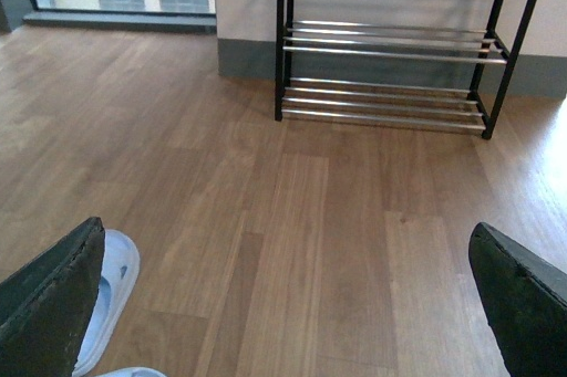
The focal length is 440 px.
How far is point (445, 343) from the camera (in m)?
0.61
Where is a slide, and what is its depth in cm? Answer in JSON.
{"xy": [110, 289], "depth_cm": 66.1}
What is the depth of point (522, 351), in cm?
8.1
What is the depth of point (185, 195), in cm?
87.6
